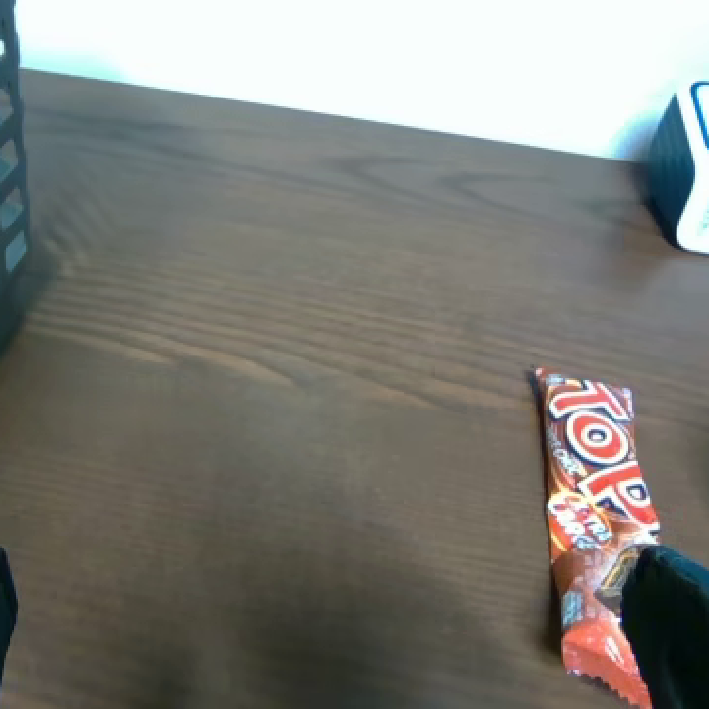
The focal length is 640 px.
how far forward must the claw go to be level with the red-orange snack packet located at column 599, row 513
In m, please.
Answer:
0.142
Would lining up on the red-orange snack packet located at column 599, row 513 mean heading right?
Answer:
Yes.
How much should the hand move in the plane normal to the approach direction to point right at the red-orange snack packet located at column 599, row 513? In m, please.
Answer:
right 0.121, down 0.106
